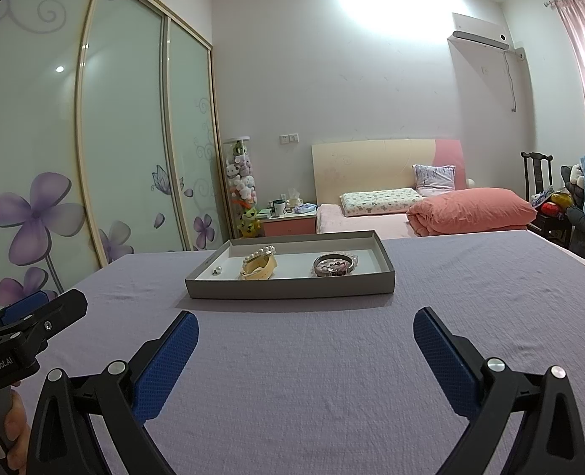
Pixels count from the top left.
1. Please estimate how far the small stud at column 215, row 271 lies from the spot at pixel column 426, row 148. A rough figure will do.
226 centimeters or so.
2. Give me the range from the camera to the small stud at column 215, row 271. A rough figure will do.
Around 48 centimeters.
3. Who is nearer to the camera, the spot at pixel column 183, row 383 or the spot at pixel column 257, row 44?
Looks like the spot at pixel column 183, row 383.
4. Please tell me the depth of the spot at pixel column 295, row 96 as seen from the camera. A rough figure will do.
Somewhere near 213 centimeters.
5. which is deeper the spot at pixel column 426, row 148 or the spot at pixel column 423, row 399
The spot at pixel column 426, row 148 is the more distant one.
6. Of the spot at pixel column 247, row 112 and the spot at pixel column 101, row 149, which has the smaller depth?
The spot at pixel column 101, row 149 is nearer the lens.
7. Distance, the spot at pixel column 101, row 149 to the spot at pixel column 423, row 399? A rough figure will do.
That's roughly 140 centimeters.
